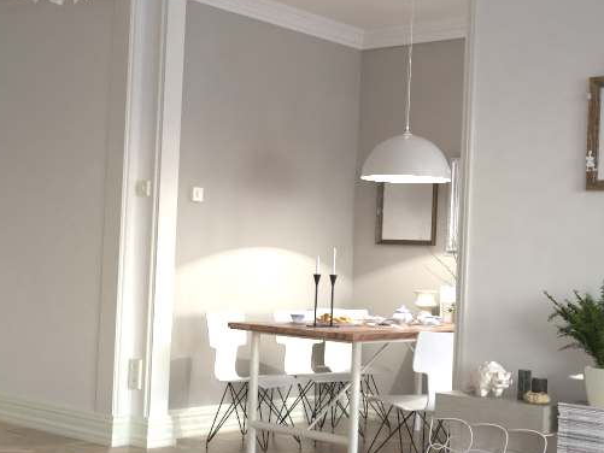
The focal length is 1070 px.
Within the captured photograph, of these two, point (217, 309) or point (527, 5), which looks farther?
point (217, 309)

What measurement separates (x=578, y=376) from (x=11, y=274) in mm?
3754

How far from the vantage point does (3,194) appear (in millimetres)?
6838

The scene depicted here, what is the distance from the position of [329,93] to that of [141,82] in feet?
5.95

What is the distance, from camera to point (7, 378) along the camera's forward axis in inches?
264

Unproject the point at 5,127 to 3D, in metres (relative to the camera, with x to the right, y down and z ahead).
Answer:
(-1.94, -0.65, 6.86)

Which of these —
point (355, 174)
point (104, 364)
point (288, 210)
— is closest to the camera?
point (104, 364)

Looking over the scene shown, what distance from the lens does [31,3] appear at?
672cm

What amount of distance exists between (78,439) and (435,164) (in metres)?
2.62

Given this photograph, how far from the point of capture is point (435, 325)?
654 cm

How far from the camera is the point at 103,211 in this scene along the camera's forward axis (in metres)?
6.21

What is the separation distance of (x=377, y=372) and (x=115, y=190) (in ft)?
7.16

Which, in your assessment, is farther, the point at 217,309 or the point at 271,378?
the point at 217,309

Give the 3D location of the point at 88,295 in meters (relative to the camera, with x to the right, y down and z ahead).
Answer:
(-1.26, 0.41, 6.26)

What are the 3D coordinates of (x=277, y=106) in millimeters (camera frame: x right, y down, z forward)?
(-165, -803, 7172)

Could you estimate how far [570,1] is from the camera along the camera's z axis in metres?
4.60

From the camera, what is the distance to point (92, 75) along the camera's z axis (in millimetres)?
6336

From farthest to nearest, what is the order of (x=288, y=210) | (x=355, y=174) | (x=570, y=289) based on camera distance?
(x=355, y=174), (x=288, y=210), (x=570, y=289)

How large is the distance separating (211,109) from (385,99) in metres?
1.60

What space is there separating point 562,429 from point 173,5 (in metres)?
3.34

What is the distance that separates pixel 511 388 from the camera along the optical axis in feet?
15.3

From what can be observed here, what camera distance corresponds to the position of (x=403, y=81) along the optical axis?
7.67m

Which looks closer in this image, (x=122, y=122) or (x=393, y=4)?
(x=122, y=122)
